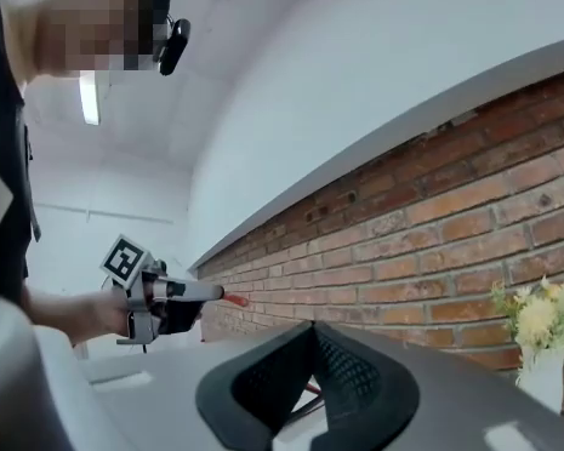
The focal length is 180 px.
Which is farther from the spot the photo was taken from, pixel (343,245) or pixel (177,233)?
pixel (177,233)

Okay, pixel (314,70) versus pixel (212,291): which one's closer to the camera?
pixel (212,291)

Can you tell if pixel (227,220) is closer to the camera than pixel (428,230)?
Nope.

